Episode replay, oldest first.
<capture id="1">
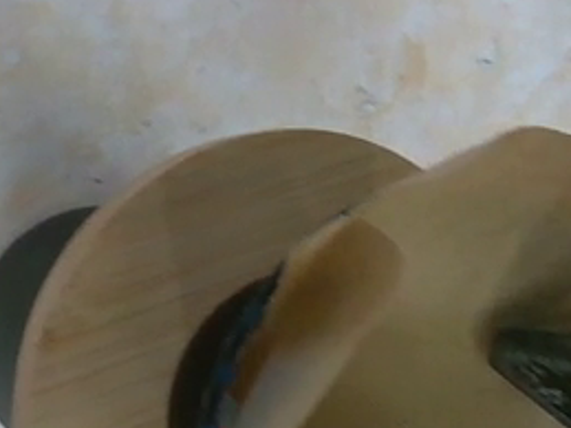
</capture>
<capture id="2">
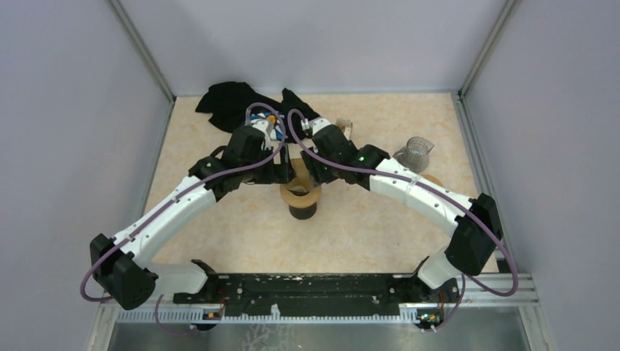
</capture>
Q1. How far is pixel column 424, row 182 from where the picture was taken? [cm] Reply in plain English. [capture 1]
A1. From where the picture was taken, pixel column 424, row 182 is about 13.5 cm away.

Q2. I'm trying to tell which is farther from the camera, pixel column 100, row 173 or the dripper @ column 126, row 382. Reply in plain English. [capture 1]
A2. Between pixel column 100, row 173 and the dripper @ column 126, row 382, the object deeper in the scene is pixel column 100, row 173.

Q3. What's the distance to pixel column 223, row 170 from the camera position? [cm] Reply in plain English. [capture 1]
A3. Looking through the camera, pixel column 223, row 170 is about 19.6 cm away.

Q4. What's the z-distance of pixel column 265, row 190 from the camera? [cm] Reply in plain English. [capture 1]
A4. Looking through the camera, pixel column 265, row 190 is about 20.1 cm away.

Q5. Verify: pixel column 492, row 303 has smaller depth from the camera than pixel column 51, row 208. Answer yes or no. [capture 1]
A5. yes

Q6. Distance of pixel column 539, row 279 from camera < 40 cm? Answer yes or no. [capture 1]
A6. yes

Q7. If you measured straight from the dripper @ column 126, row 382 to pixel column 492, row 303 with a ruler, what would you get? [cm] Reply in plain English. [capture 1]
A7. The 3D distance between the dripper @ column 126, row 382 and pixel column 492, row 303 comes to 7.1 cm.

